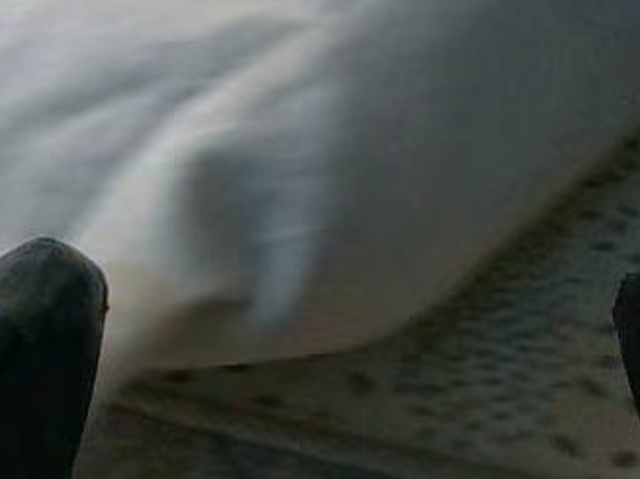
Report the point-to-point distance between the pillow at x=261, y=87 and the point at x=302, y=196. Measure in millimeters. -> roughly 18 mm
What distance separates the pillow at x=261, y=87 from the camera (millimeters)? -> roughly 120 mm
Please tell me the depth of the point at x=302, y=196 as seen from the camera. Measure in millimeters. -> roughly 118 mm
